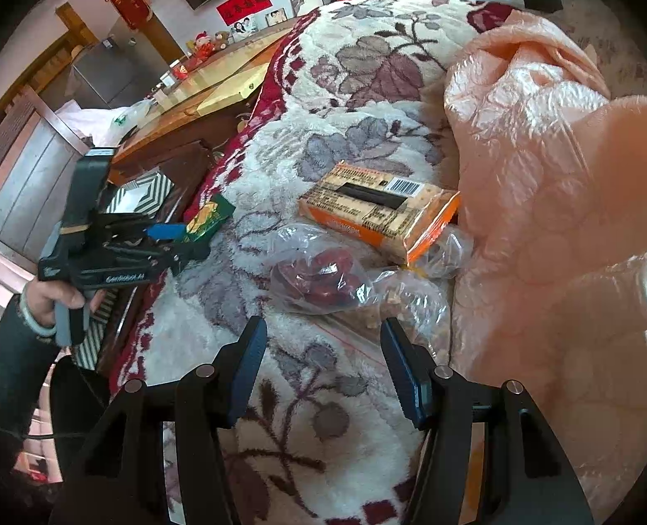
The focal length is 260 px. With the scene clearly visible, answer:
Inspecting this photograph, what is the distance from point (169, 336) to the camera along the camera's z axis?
0.726 ft

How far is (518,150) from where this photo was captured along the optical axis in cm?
10.5

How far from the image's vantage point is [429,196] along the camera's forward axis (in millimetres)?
151

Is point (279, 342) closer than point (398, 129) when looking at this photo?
Yes

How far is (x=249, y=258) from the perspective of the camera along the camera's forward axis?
0.222m

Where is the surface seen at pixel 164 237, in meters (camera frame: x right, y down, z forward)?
(-0.175, -0.028, 0.242)

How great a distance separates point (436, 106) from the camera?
266mm

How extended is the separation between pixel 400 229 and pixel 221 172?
0.923 feet

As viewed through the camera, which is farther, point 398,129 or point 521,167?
point 398,129

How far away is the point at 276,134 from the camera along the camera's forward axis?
312mm

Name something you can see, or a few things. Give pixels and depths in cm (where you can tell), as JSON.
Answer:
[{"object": "crumpled pink quilt", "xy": [554, 198]}, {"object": "orange snack packet", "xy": [380, 207], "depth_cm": 16.3}]

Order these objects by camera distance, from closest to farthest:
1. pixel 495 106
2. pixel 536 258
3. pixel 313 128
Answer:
pixel 536 258 < pixel 495 106 < pixel 313 128

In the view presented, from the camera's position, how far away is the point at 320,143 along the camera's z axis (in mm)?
269

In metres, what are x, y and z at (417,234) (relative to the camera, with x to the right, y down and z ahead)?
(0.056, -0.017, 0.144)

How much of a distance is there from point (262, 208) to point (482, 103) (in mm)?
235

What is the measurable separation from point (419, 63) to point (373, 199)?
10.08 inches

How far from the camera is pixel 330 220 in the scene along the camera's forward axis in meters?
0.191

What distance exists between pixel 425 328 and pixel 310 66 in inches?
16.07
